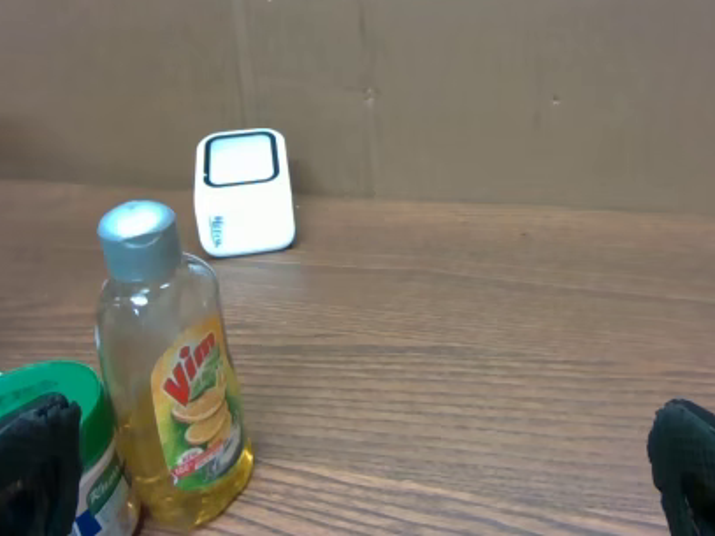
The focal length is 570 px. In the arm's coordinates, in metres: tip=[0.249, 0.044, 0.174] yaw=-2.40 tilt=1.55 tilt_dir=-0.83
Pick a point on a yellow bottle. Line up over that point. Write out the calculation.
Yellow bottle: pixel (171, 385)
Going straight down, the gripper lands: below the picture
Error right in the picture ≈ -0.097 m
Error up in the picture ≈ 0.122 m
Picture right, in the arm's axes = (cos(yaw), sin(yaw)) = (cos(-2.40), sin(-2.40)) = (-0.737, -0.675)
Picture up, in the arm's axes = (-sin(yaw), cos(yaw)) = (0.675, -0.737)
Move = error right · picture right + error up · picture up = -0.097 · (-0.737, -0.675) + 0.122 · (0.675, -0.737) = (0.154, -0.024) m
New position = tip + move = (0.249, 0.044) + (0.154, -0.024) = (0.403, 0.020) m
Length of the move = √(0.154² + (-0.024)²) = 0.156 m
Already lined up (within 0.02 m)? 0.156 ≥ 0.02, so no
